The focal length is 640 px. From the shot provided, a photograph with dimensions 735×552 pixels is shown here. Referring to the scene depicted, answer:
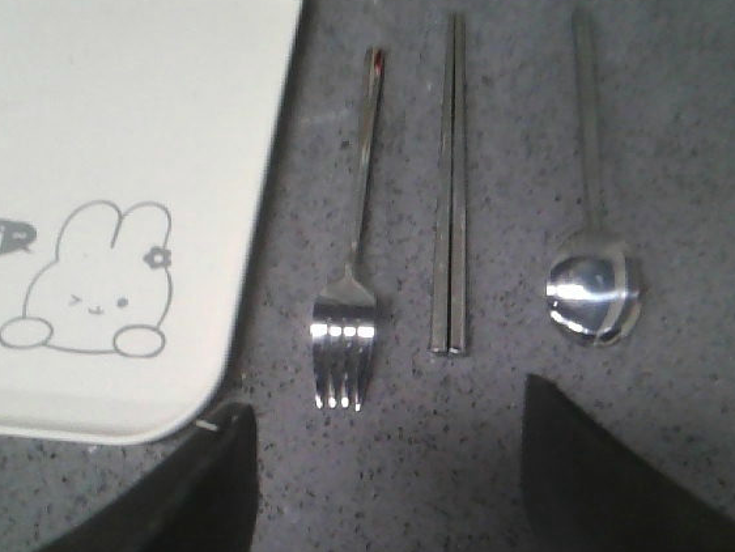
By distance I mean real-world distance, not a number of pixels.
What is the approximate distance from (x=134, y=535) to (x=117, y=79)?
0.951 ft

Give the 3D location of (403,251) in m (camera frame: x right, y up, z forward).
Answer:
(0.015, 0.010, 0.271)

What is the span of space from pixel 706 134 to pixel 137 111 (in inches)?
10.32

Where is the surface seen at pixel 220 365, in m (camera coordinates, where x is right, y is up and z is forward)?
(-0.055, -0.034, 0.243)

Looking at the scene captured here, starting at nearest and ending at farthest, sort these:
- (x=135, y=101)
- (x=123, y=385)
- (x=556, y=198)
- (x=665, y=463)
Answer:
(x=665, y=463) < (x=123, y=385) < (x=556, y=198) < (x=135, y=101)

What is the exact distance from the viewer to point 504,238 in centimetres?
27.1

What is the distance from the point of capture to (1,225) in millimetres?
284

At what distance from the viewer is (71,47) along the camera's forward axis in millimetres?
328

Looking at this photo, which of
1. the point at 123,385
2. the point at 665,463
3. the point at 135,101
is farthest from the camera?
the point at 135,101

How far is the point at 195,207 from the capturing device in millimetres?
283

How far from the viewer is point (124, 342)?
258 mm

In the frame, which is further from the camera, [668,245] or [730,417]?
[668,245]

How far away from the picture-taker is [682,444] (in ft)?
0.759

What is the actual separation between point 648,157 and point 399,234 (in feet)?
0.381

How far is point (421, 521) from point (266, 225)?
0.135 m

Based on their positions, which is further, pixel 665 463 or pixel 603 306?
pixel 603 306

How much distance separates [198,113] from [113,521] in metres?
0.256

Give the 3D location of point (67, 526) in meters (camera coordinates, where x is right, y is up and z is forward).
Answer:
(-0.106, -0.088, 0.232)

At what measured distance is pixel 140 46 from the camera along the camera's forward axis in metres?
0.326

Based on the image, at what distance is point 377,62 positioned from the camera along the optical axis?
0.315 metres

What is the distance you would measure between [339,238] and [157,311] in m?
0.080

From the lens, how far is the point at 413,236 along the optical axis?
0.897 feet

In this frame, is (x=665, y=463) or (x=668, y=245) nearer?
(x=665, y=463)
